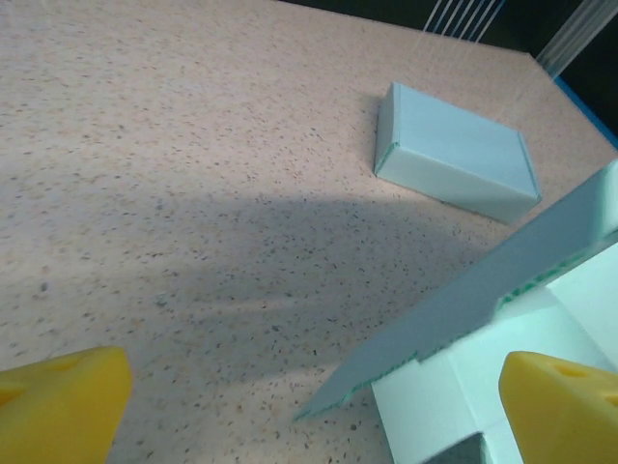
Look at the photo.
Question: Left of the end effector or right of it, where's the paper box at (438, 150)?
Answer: right

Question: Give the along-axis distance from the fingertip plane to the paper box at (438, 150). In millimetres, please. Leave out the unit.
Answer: 269

